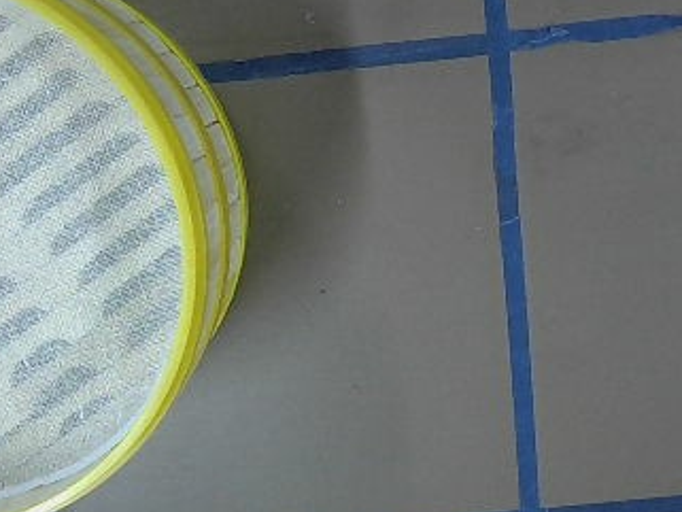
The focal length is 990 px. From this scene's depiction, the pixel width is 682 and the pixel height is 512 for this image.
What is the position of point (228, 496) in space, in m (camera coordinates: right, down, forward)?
(-0.057, 0.122, 0.505)

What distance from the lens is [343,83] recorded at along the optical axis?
1.509 ft

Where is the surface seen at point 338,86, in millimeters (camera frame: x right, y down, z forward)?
(-1, -79, 460)

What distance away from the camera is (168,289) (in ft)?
1.289

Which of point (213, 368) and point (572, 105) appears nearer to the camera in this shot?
point (572, 105)

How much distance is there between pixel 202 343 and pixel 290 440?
0.406 ft

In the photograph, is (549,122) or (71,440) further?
(549,122)

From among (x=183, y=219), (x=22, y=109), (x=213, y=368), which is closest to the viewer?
(x=183, y=219)

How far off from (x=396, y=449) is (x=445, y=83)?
7.17 inches

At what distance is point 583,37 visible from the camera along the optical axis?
0.449 meters

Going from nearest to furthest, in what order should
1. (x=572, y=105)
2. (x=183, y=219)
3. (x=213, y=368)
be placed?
(x=183, y=219) → (x=572, y=105) → (x=213, y=368)

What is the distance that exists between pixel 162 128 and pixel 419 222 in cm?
16.4

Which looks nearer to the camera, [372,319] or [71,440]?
[71,440]

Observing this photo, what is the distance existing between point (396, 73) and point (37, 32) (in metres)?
0.162

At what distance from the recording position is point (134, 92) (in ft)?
1.114

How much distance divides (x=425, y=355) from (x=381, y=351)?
0.022 m

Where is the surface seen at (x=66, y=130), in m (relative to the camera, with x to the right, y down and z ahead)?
(-0.104, -0.048, 0.383)

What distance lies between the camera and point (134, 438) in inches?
14.73

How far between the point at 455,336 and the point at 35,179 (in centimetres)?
21.0

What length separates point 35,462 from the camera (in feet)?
1.340

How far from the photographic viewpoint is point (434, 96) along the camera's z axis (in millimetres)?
459

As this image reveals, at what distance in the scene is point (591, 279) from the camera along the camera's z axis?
473mm

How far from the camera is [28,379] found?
404 mm
